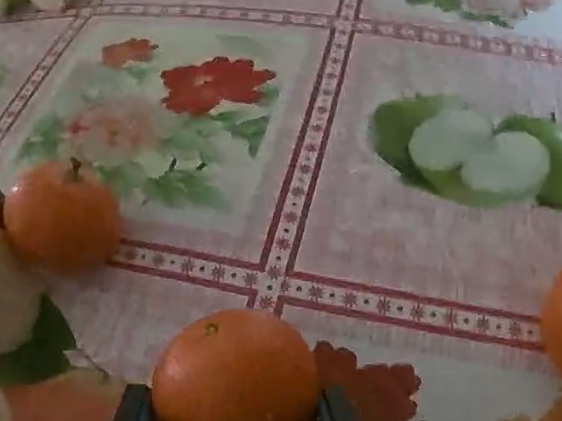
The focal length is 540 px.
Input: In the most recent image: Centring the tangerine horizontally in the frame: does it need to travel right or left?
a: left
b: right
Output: b
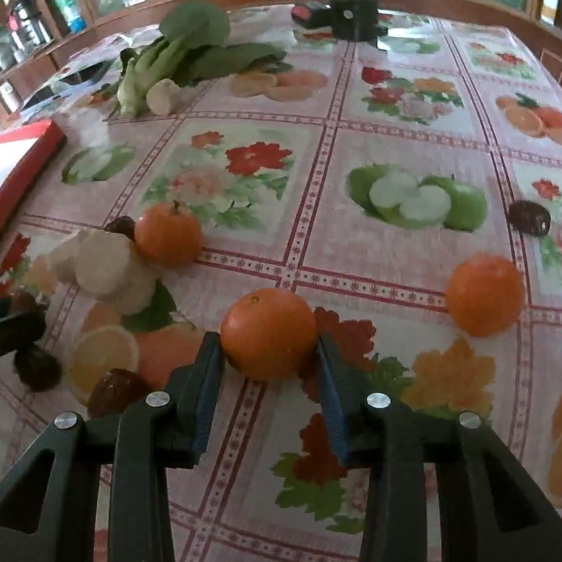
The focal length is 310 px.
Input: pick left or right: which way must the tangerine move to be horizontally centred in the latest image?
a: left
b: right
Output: b
